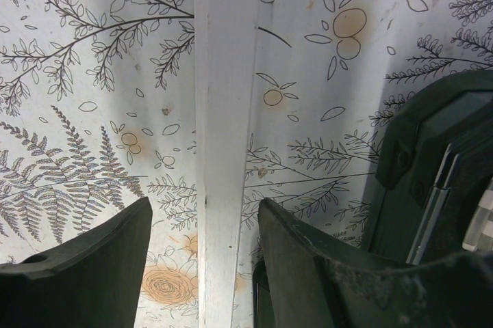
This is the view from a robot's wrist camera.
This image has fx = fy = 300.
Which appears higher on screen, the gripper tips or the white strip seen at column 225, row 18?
the white strip seen at column 225, row 18
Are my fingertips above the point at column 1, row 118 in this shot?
no
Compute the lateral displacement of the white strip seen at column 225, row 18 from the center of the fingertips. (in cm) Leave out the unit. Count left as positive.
-0.9
